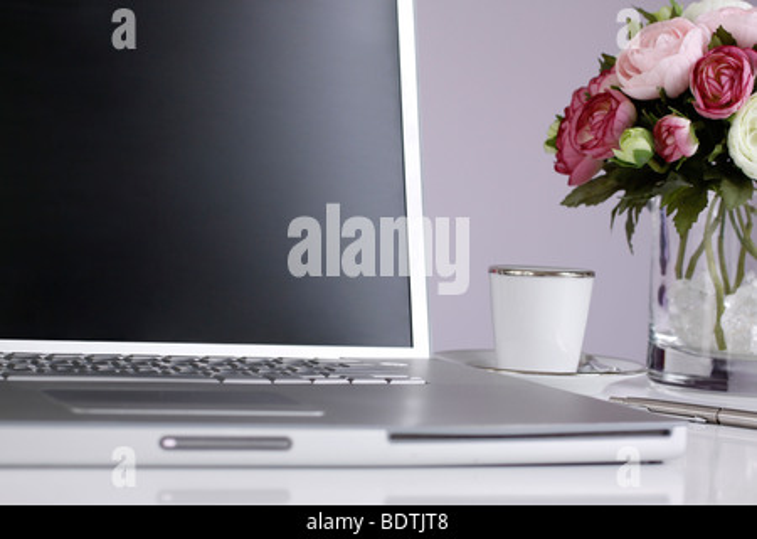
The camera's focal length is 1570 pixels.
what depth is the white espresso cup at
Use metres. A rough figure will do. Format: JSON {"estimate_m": 0.93}
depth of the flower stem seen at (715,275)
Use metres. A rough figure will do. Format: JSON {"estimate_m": 0.89}
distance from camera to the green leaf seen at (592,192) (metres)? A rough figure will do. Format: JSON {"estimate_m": 0.93}
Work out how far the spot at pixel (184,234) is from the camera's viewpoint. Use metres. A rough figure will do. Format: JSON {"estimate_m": 0.81}
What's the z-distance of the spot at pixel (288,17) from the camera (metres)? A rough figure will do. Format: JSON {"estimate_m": 0.84}
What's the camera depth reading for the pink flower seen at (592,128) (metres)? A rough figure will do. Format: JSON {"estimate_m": 0.91}
